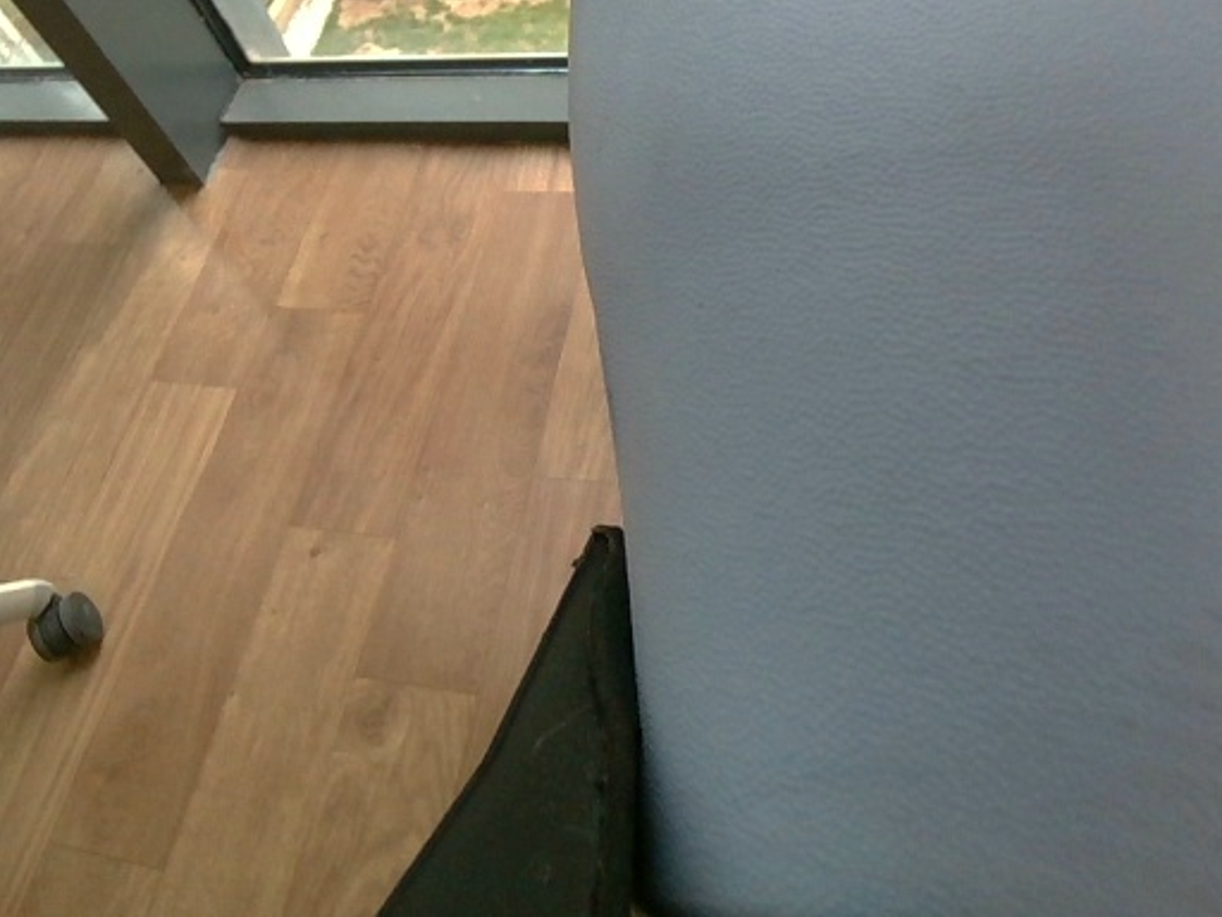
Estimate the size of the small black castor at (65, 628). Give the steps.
Actual size ≈ 4.7 cm
Endpoints: (51, 600), (78, 653)
Size in pixels = √((78 - 51)² + (653 - 600)²) = 59 px
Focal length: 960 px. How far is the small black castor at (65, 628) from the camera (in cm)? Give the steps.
Distance from the camera = focal length × actual size / size in pixels = 960 × 4.7 / 59 = 76.5 cm
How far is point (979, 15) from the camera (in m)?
0.066
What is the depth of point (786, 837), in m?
0.064
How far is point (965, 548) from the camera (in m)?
0.064
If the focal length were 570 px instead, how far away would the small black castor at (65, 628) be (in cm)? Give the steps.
Distance from the camera = focal length × actual size / size in pixels = 570 × 4.7 / 59 = 45.4 cm
